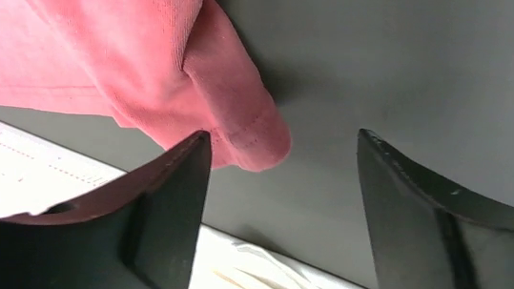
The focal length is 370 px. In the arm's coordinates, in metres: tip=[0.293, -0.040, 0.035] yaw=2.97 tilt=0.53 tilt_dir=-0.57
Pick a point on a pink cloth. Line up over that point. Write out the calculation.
Pink cloth: at (96, 20)
Going straight down, the gripper lands at: (282, 140)
Gap right in the image ≈ -0.071 m
Gap up in the image ≈ 0.043 m
Image right, in the arm's axes = (cos(yaw), sin(yaw)) = (cos(2.97), sin(2.97)) = (-0.985, 0.171)
Image up, in the arm's axes = (-sin(yaw), cos(yaw)) = (-0.171, -0.985)
Move = gap right * image right + gap up * image up = -0.071 * (-0.985, 0.171) + 0.043 * (-0.171, -0.985) = (0.063, -0.054) m
Target = tip + move = (0.293, -0.040) + (0.063, -0.054) = (0.356, -0.094) m
Length of the move = sqrt(0.063^2 + (-0.054)^2) = 0.083 m
Lined up before moving (within 0.02 m)? 0.083 >= 0.02, so no
